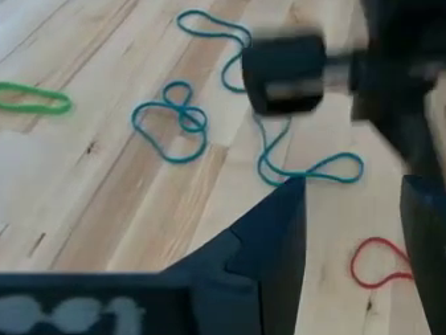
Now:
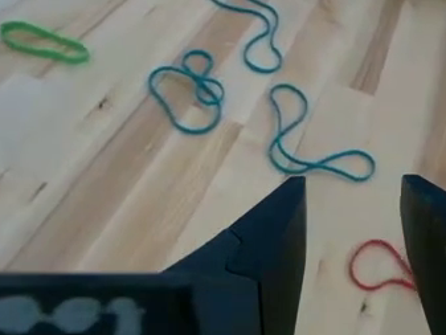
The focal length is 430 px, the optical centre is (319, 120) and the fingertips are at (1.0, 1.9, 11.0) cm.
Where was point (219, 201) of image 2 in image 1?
[214, 224]
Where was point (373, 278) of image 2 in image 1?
[376, 276]
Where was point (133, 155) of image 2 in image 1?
[126, 193]
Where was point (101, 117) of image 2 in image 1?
[91, 161]
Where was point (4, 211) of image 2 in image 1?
[8, 266]
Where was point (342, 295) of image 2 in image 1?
[345, 294]
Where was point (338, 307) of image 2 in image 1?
[341, 307]
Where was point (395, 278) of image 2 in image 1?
[398, 272]
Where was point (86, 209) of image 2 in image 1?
[87, 253]
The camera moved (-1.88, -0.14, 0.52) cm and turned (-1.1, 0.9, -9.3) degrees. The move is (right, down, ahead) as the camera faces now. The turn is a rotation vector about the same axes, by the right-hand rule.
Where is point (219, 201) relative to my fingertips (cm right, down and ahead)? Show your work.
In image 1: (214, 224)
Lens distortion: small
Without the rotation = (214, 224) rotated by (1.1, -0.9, 9.3) degrees = (192, 197)
Shift in x = 192 − 219 = -27 px
Pixels from centre = 192 − 319 = -127 px
Depth = (focal length × move right − pixels from centre × move ahead) ÷ shift = (430 × (-1.88) − (-127) × 0.52) ÷ (-27) = (-808.4 − (-66.04)) ÷ (-27) = -742.36 ÷ (-27) = 27.5 cm
Right of the camera = (x − centre x) × depth ÷ focal length = (219 − 319) × 27.5 ÷ 430 = -6.4 cm
Down from the camera = (y − centre y) × depth ÷ focal length = (201 − 120) × 27.5 ÷ 430 = 5.2 cm
From the fingertips = (right, down, depth) − fingertips = (-6.4, 5.2, 27.5) − (1.0, 1.9, 11.0) = (-7.4, 3.3, 16.5) cm
Between the fingers? no
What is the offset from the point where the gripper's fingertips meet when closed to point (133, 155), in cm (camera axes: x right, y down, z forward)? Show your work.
In image 1: (126, 193)
Lens distortion: small
Without the rotation = (126, 193) rotated by (1.1, -0.9, 9.3) degrees = (110, 152)
Shift in x = 110 − 133 = -23 px
Pixels from centre = 110 − 319 = -209 px
Depth = (focal length × move right − pixels from centre × move ahead) ÷ shift = (430 × (-1.88) − (-209) × 0.52) ÷ (-23) = (-808.4 − (-108.68)) ÷ (-23) = -699.72 ÷ (-23) = 30.4 cm
Right of the camera = (x − centre x) × depth ÷ focal length = (133 − 319) × 30.4 ÷ 430 = -13.1 cm
Down from the camera = (y − centre y) × depth ÷ focal length = (155 − 120) × 30.4 ÷ 430 = 2.5 cm
From the fingertips = (right, down, depth) − fingertips = (-13.1, 2.5, 30.4) − (1.0, 1.9, 11.0) = (-14.1, 0.6, 19.4) cm
Between the fingers? no
